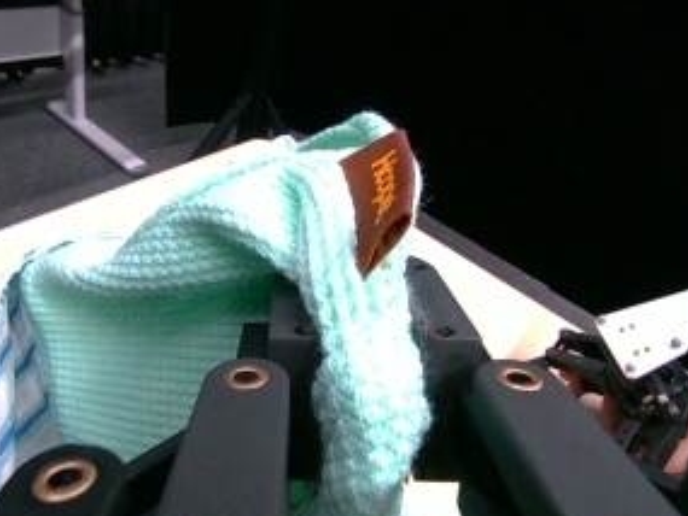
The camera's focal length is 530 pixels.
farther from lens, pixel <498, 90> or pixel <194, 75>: Pixel <194, 75>.
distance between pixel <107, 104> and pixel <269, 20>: 35.2 inches.
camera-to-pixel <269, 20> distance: 59.0 inches.
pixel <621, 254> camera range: 35.8 inches.
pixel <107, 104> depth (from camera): 79.5 inches.
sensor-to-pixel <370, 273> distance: 3.5 inches.
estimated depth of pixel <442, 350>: 3.2 inches.
